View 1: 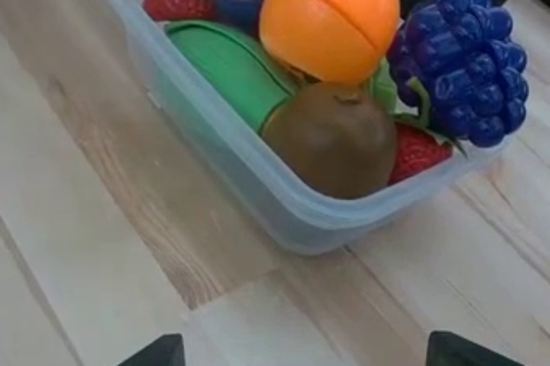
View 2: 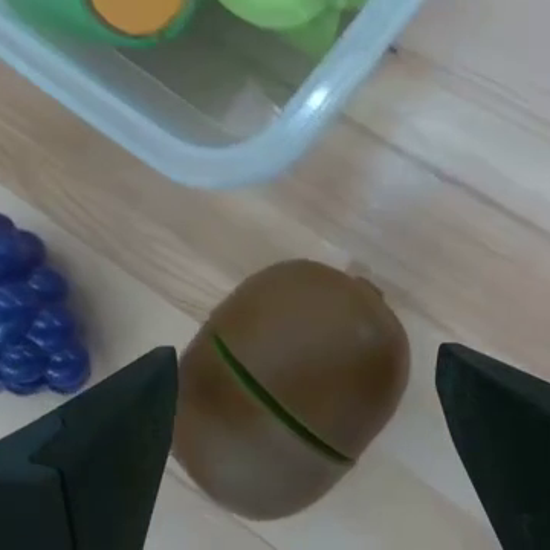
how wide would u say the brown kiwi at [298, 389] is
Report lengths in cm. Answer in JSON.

{"estimate_cm": 6.4}

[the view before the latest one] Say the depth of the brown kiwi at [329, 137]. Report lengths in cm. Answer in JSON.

{"estimate_cm": 18.5}

